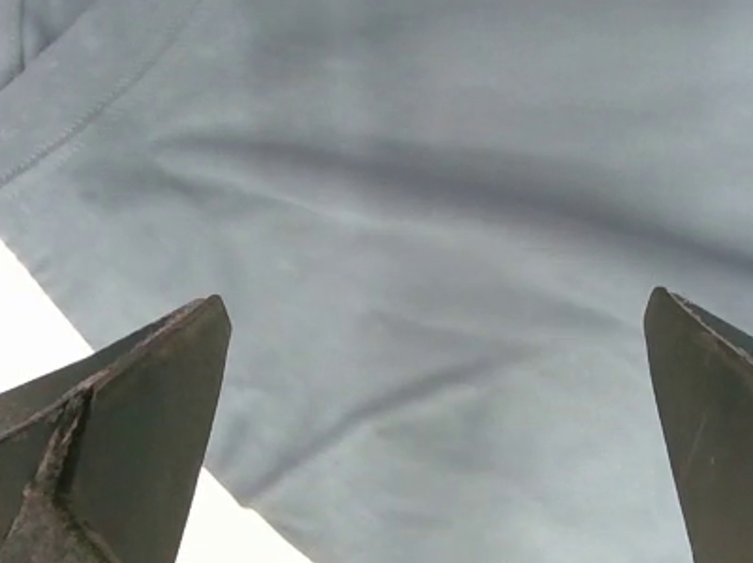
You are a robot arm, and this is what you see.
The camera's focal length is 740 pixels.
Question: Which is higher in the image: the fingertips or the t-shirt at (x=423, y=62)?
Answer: The t-shirt at (x=423, y=62) is higher in the image.

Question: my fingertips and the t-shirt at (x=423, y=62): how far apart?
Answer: That's about 125 mm.

